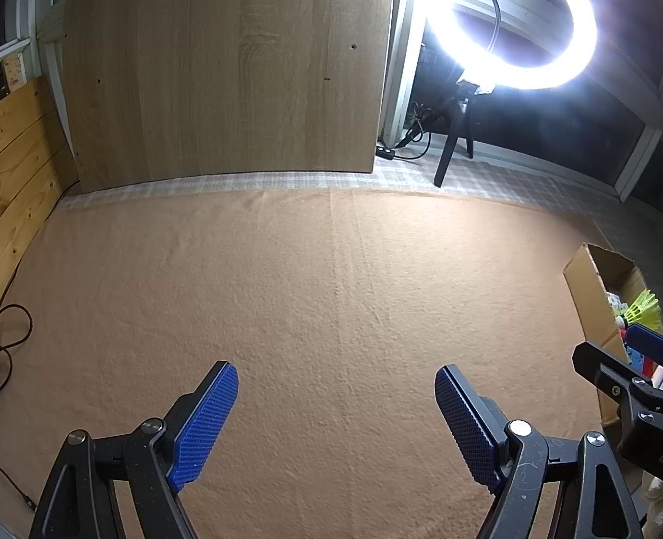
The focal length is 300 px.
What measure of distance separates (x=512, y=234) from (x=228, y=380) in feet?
1.427

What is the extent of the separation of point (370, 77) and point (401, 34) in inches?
4.67

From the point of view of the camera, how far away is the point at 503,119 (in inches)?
20.18

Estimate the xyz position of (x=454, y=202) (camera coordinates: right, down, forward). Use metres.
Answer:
(0.188, -0.105, 0.415)

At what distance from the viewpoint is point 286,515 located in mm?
158

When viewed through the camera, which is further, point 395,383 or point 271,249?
point 271,249

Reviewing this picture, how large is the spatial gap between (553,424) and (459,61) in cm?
49.7

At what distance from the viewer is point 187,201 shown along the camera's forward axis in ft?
1.190

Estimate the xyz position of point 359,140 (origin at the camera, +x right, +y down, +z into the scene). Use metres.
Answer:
(0.040, -0.184, 0.392)

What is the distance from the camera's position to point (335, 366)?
24.1cm

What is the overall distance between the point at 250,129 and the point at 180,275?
21.6 centimetres

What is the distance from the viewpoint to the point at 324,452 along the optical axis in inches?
7.61

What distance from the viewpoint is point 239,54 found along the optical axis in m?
0.272

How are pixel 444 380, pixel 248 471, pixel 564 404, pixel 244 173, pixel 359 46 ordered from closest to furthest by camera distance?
pixel 444 380
pixel 248 471
pixel 564 404
pixel 359 46
pixel 244 173

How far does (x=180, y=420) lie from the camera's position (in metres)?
0.067

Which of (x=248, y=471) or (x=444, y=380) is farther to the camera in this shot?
(x=248, y=471)

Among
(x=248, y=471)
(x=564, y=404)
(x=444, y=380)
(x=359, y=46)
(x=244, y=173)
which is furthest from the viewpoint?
(x=244, y=173)

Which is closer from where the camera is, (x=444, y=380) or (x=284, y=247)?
(x=444, y=380)

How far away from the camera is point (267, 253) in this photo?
1.037 ft

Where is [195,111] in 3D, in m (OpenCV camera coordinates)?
(-0.184, -0.216, 0.327)

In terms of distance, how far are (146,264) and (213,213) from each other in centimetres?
10.9

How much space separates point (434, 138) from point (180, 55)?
48.2 centimetres

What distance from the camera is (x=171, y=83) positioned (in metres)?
0.289
